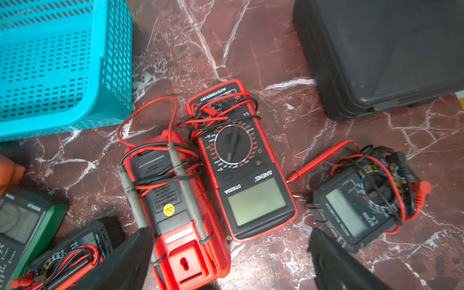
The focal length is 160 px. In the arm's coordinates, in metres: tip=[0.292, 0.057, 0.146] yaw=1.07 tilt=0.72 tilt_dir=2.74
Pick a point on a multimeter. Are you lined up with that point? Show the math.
Multimeter: pixel (257, 202)
Going straight down, the gripper lands at: (236, 211)
Gap right in the image ≈ 0.025 m
Gap up in the image ≈ 0.009 m
Image right, in the arm's axes = (cos(yaw), sin(yaw)) = (cos(1.07), sin(1.07)) = (0.480, 0.877)
Image up, in the arm's axes = (-sin(yaw), cos(yaw)) = (-0.877, 0.480)
Move = gap right · image right + gap up · image up = 0.025 · (0.480, 0.877) + 0.009 · (-0.877, 0.480) = (0.004, 0.026) m
Goal = tip + move = (0.292, 0.057) + (0.004, 0.026) = (0.296, 0.083) m
Distance to move = √(0.004² + 0.026²) = 0.026 m
Lined up (within 0.02 m)? 0.026 ≥ 0.02, so no
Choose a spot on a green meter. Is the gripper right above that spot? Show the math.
Green meter: pixel (37, 221)
Going straight down, the gripper lands at: (236, 211)
Gap right in the image ≈ -0.268 m
Gap up in the image ≈ -0.018 m
Image right, in the arm's axes = (cos(yaw), sin(yaw)) = (cos(1.07), sin(1.07)) = (0.480, 0.877)
Image up, in the arm's axes = (-sin(yaw), cos(yaw)) = (-0.877, 0.480)
Move = gap right · image right + gap up · image up = -0.268 · (0.480, 0.877) + (-0.018) · (-0.877, 0.480) = (-0.113, -0.244) m
Goal = tip + move = (0.292, 0.057) + (-0.113, -0.244) = (0.179, -0.187) m
Distance to move = √((-0.113)² + (-0.244)²) = 0.269 m
Lined up (within 0.02 m)? 0.269 ≥ 0.02, so no
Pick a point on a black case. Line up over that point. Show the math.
Black case: pixel (384, 49)
Going straight down, the gripper lands at: (236, 211)
Gap right in the image ≈ 0.167 m
Gap up in the image ≈ 0.166 m
Image right, in the arm's axes = (cos(yaw), sin(yaw)) = (cos(1.07), sin(1.07)) = (0.480, 0.877)
Image up, in the arm's axes = (-sin(yaw), cos(yaw)) = (-0.877, 0.480)
Move = gap right · image right + gap up · image up = 0.167 · (0.480, 0.877) + 0.166 · (-0.877, 0.480) = (-0.065, 0.226) m
Goal = tip + move = (0.292, 0.057) + (-0.065, 0.226) = (0.227, 0.283) m
Distance to move = √((-0.065)² + 0.226²) = 0.235 m
Already lined up (within 0.02 m)? 0.235 ≥ 0.02, so no
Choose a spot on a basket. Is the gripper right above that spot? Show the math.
Basket: pixel (66, 40)
Going straight down, the gripper lands at: (236, 211)
Gap right in the image ≈ -0.312 m
Gap up in the image ≈ 0.267 m
Image right, in the arm's axes = (cos(yaw), sin(yaw)) = (cos(1.07), sin(1.07)) = (0.480, 0.877)
Image up, in the arm's axes = (-sin(yaw), cos(yaw)) = (-0.877, 0.480)
Move = gap right · image right + gap up · image up = -0.312 · (0.480, 0.877) + 0.267 · (-0.877, 0.480) = (-0.384, -0.145) m
Goal = tip + move = (0.292, 0.057) + (-0.384, -0.145) = (-0.092, -0.088) m
Distance to move = √((-0.384)² + (-0.145)²) = 0.410 m
Lined up (within 0.02 m)? 0.410 ≥ 0.02, so no
